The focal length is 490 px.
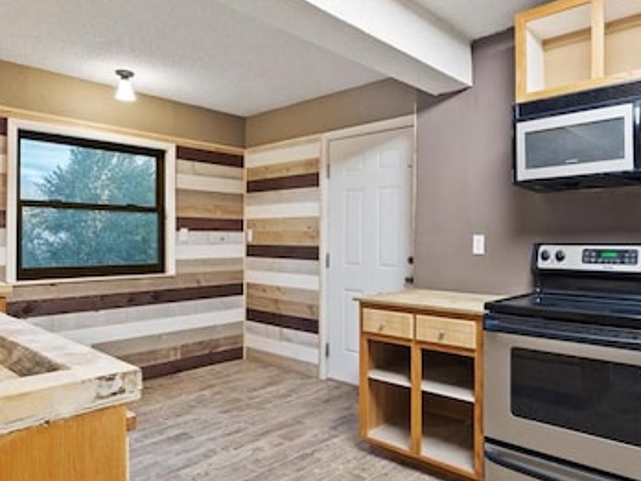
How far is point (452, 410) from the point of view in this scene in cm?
289

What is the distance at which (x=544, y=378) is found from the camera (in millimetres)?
1945

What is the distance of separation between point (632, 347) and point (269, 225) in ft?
11.0

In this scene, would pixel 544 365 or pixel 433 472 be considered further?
pixel 433 472

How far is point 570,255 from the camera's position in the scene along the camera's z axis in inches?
91.8

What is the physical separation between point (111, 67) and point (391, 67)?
2.11 metres

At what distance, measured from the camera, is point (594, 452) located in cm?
179

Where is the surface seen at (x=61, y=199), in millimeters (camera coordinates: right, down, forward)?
(-1926, -301, 3863)

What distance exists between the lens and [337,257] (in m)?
3.99

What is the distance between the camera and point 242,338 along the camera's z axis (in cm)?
480

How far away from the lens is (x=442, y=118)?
2.96m

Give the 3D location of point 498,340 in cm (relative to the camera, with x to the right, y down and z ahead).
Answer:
(79, 44, 208)

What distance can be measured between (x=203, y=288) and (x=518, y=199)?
2958mm

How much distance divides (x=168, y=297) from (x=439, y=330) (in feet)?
8.97

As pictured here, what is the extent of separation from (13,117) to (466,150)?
3.05 meters

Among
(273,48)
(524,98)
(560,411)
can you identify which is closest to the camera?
(560,411)

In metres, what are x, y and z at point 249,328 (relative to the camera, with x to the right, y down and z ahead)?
(-0.66, 0.86, 4.79)

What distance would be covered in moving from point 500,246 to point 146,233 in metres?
2.96

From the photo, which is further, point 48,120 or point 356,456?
point 48,120

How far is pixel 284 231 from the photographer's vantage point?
446 centimetres

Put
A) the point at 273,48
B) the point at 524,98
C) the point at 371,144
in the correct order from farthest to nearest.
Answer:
the point at 371,144, the point at 273,48, the point at 524,98

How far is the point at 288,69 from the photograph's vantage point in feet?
11.6

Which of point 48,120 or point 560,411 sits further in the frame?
point 48,120
